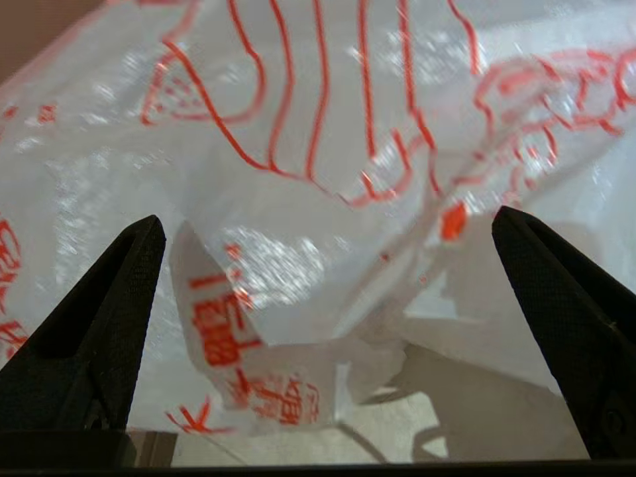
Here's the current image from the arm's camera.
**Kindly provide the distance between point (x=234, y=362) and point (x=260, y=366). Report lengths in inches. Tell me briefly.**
Somewhere around 0.4 in.

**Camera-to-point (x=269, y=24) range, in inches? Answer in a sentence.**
The camera is 7.9 in from point (x=269, y=24).

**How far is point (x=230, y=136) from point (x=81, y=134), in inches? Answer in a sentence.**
It comes to 2.7 in.

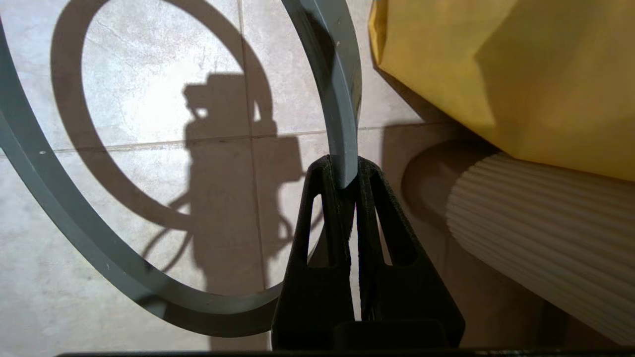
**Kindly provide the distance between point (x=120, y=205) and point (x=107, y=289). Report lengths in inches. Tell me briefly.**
Somewhere around 4.2 in.

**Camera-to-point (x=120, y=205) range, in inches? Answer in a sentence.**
The camera is 13.7 in from point (x=120, y=205).

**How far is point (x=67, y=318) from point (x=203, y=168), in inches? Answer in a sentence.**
It comes to 9.1 in.

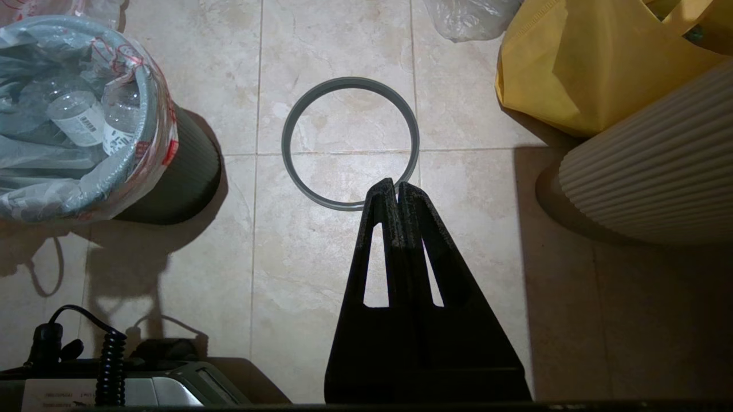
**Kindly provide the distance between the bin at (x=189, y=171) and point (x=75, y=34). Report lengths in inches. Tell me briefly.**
Somewhere around 8.5 in.

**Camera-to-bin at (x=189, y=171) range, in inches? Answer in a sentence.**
The camera is 22.5 in from the bin at (x=189, y=171).

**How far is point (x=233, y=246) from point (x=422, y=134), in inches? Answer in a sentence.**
It comes to 16.1 in.

